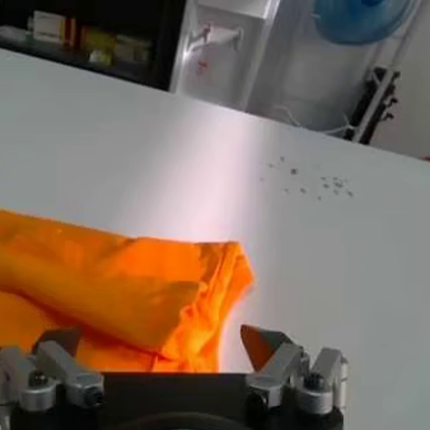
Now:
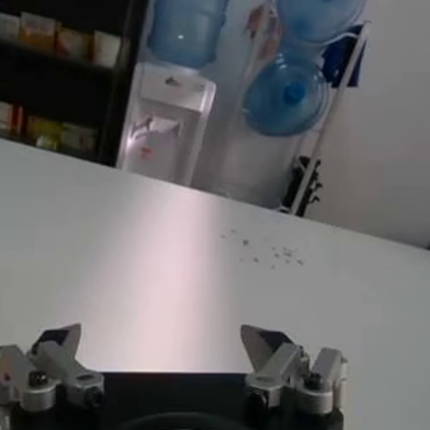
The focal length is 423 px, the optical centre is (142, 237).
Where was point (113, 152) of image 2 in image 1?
[168, 66]
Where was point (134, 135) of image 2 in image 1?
[190, 48]
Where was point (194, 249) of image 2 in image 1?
[238, 179]
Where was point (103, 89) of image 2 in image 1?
[158, 0]
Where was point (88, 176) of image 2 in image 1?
[137, 100]
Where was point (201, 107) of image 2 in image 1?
[265, 14]
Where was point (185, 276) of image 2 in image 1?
[226, 207]
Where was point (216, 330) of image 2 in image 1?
[252, 261]
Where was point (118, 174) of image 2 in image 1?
[165, 99]
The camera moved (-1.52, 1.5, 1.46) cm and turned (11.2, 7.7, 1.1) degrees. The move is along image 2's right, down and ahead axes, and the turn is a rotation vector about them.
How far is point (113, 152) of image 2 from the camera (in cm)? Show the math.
Match in image 1: (168, 66)
Lens distortion: small
Without the rotation = (168, 66) rotated by (-11.2, -7.7, -1.1) degrees = (109, 156)
Disparity in x = 109 - 113 = -4 px, too small to triangulate
Estimated depth ≈ 184.1 cm
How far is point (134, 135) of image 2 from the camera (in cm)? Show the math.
Match in image 1: (190, 48)
Lens distortion: small
Without the rotation = (190, 48) rotated by (-11.2, -7.7, -1.1) degrees = (129, 141)
Disparity in y = 141 - 135 = 6 px, too small to triangulate
Estimated depth ≈ 157.1 cm
